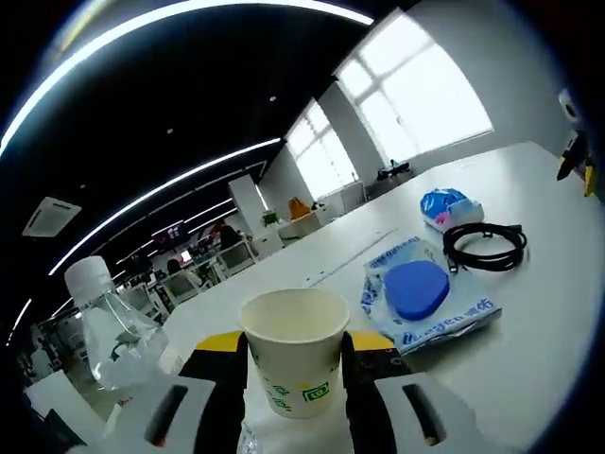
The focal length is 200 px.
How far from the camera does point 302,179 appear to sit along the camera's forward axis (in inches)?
189.23

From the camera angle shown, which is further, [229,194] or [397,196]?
[229,194]

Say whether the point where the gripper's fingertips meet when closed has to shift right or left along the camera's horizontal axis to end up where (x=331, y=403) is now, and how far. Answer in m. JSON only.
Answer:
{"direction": "right", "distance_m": 0.026}

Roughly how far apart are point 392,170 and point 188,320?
2622 millimetres

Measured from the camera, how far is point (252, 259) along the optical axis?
2888mm

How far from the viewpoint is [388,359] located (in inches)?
2.82

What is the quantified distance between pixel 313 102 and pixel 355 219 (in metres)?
3.639

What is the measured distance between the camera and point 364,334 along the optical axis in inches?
3.74

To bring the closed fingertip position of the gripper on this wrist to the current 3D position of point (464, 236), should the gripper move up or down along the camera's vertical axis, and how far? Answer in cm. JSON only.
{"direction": "up", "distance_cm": 5.2}

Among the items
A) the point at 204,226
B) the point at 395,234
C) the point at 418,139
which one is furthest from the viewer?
the point at 204,226

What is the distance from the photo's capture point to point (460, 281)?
0.500 feet

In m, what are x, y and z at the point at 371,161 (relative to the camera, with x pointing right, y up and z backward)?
(1.154, 1.199, -2.817)

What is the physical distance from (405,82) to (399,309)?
2.665 meters

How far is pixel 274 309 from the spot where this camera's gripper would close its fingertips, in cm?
1.4

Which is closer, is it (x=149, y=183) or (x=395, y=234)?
(x=395, y=234)

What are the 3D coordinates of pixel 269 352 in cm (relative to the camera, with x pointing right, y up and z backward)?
(-1.5, -5.9, -8.9)

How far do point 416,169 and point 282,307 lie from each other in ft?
8.875

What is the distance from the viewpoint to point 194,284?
2.552 m

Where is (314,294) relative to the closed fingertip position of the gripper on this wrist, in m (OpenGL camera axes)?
(0.013, 0.012, -0.006)

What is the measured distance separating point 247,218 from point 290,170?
1.720 meters

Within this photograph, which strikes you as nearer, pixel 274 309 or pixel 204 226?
pixel 274 309

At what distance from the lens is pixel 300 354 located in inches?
3.43

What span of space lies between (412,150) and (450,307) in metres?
2.658

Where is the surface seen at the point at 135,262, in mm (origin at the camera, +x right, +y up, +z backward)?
(-4151, -633, -3782)

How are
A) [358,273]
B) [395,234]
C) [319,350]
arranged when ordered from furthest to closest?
[395,234] → [358,273] → [319,350]

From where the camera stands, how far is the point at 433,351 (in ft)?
0.392

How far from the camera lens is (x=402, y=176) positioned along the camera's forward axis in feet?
7.289
